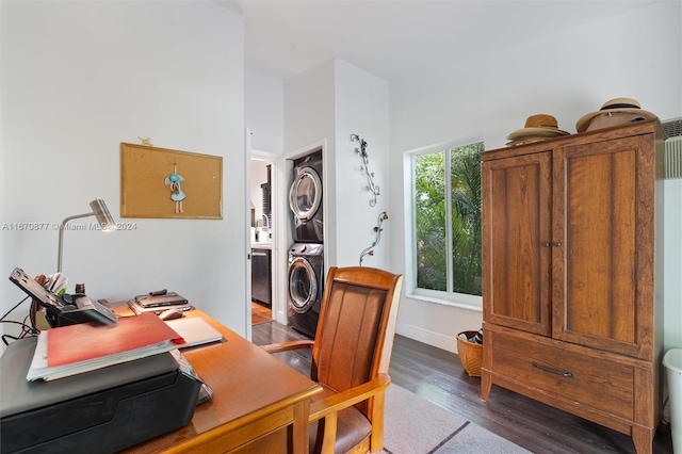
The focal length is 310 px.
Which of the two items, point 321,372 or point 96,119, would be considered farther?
point 96,119

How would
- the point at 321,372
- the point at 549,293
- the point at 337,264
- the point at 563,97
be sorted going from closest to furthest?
the point at 321,372, the point at 549,293, the point at 563,97, the point at 337,264

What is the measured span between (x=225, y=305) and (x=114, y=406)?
1.91 meters

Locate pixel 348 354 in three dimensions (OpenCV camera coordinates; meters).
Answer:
(0.03, 0.52, 1.27)

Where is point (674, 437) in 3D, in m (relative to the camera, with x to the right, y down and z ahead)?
(1.72, 1.09, 1.59)

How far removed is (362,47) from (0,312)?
10.4ft

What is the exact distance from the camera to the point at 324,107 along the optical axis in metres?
3.20

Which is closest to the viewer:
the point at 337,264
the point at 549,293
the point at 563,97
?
the point at 549,293

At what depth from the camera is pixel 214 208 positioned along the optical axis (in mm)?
2330

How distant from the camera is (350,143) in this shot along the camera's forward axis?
3.23 metres

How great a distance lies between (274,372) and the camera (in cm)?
86

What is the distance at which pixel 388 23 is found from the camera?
2521 mm

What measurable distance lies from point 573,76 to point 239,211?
2786 millimetres

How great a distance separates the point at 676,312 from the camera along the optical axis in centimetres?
195

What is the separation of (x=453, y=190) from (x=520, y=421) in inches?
79.0

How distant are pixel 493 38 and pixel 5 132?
340 centimetres

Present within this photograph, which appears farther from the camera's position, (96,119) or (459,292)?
(459,292)

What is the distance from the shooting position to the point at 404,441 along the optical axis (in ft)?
5.67

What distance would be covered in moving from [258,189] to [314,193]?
2685 millimetres

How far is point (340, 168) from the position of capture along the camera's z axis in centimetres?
314

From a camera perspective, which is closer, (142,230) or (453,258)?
(142,230)

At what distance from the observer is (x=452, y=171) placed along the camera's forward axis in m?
3.16

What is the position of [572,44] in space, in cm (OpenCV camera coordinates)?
(178, -140, 237)
